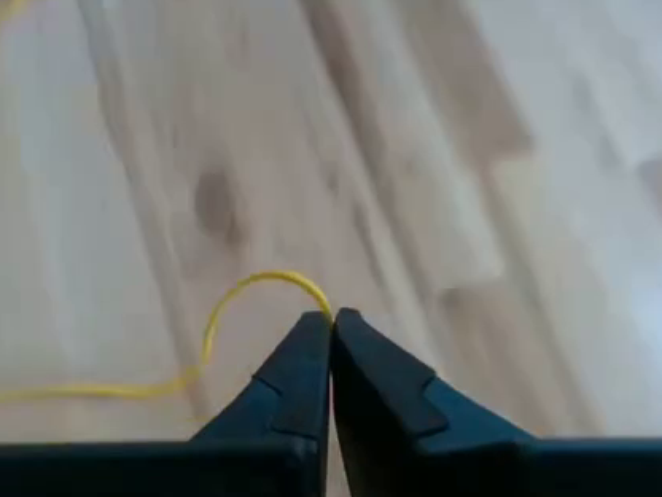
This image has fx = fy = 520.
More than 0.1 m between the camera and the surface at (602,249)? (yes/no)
Yes.
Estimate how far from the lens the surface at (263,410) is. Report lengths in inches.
2.5 in.
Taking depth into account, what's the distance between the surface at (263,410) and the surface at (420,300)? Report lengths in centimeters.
15.3 cm.
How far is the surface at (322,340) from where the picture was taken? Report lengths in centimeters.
8.7 cm.
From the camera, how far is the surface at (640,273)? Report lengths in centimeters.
23.9 cm.
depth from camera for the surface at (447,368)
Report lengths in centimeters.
20.3 cm.
